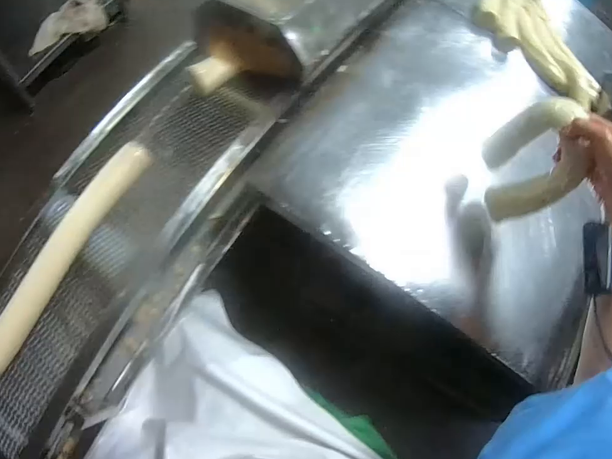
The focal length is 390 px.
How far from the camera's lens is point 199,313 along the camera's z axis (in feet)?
2.10

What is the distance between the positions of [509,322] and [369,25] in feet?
1.81

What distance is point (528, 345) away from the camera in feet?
1.61

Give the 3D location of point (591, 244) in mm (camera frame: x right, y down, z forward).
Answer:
(275, 9, 298)

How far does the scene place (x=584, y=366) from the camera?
303 millimetres

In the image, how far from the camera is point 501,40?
65.0 cm

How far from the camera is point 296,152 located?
21.11 inches

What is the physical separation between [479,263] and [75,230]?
0.56 meters

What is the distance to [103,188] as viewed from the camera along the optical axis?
1.531 feet

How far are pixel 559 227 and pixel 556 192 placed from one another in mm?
223

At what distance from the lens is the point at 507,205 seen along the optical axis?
0.46 meters

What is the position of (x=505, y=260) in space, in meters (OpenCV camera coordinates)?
(0.298, 0.043, 0.523)

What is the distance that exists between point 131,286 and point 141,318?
193mm

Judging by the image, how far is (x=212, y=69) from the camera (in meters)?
0.52

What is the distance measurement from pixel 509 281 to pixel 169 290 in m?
0.54

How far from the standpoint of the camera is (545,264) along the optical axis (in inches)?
21.12

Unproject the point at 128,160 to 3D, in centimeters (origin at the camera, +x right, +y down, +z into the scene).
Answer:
(-24.4, -9.8, 48.7)
